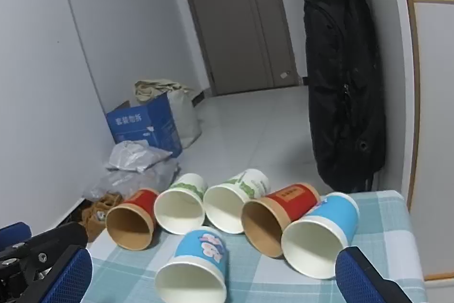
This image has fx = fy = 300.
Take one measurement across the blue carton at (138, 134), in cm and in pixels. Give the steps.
Actual span ≈ 34.0 cm
Edges: (117, 142), (174, 123)
Apparent span = √((174 - 117)² + (142 - 123)²) = 60 px
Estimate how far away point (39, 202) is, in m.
1.131
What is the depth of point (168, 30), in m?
2.271
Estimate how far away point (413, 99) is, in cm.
35.3
